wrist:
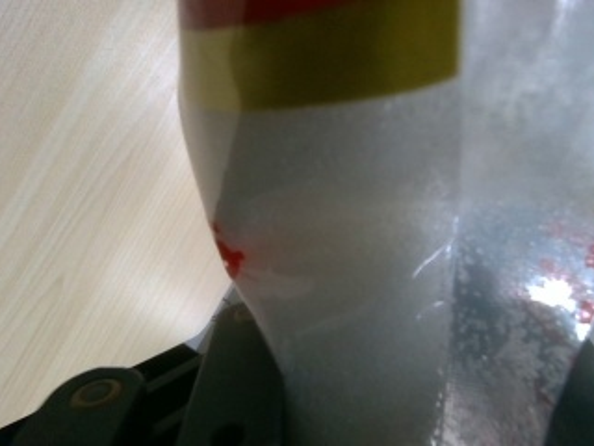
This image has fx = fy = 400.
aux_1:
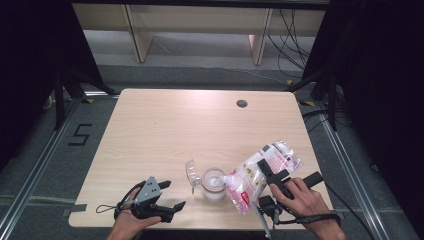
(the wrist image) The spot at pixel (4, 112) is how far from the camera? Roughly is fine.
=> 192 mm
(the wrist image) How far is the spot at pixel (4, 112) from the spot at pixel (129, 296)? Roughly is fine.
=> 241 mm
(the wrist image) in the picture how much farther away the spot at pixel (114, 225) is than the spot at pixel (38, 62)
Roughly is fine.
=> 124 mm
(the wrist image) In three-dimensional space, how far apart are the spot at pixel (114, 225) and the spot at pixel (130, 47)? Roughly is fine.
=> 138 mm
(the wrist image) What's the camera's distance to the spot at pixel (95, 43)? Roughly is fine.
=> 210 mm
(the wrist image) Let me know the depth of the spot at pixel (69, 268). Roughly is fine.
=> 299 mm
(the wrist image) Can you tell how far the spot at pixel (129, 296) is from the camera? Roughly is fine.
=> 399 mm
